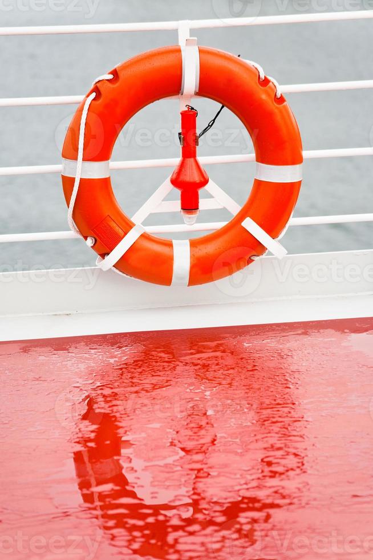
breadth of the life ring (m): 0.74
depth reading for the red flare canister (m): 3.23
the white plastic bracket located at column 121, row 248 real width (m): 0.04
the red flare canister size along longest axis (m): 0.36
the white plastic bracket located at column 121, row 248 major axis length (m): 0.18
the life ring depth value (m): 3.15
